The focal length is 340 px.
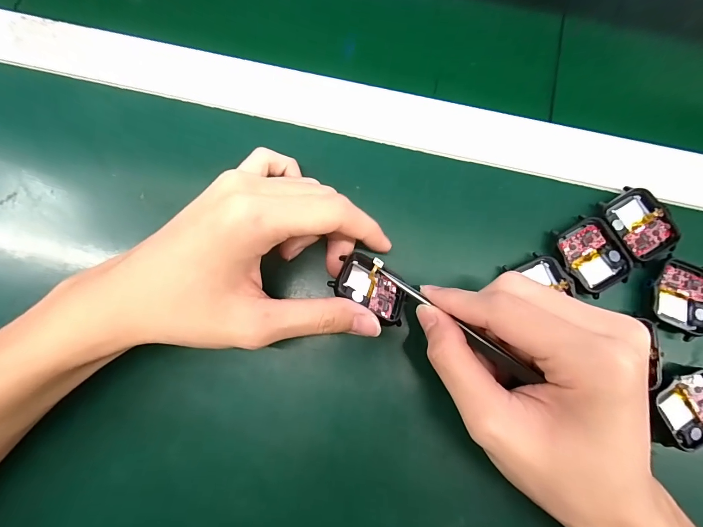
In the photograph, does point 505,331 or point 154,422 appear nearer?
point 505,331

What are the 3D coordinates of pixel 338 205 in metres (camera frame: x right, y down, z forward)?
(-0.007, -0.029, 0.174)

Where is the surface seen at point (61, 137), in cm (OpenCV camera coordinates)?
(-47.8, -20.7, 56.3)

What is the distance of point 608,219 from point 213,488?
300 mm

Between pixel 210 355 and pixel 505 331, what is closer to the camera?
pixel 505 331

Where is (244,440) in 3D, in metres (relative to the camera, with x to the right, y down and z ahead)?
(-0.066, 0.109, 0.210)

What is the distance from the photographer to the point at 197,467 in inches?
8.17

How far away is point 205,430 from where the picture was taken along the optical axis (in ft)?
0.686

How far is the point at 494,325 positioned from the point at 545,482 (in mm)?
70

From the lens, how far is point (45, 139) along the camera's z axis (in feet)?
1.781

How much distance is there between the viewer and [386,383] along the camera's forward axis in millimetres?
224

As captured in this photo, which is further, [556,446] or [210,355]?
[210,355]

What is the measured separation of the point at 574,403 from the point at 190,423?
0.674ft

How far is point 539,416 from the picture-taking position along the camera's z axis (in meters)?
0.152

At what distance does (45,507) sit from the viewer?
0.654 ft

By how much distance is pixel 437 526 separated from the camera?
0.199m

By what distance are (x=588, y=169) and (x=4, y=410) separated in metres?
0.475

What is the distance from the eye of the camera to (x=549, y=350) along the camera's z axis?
0.145 m

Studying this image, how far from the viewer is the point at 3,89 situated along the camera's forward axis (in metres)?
0.475

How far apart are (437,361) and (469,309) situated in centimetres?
3.1

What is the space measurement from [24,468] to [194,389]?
102mm
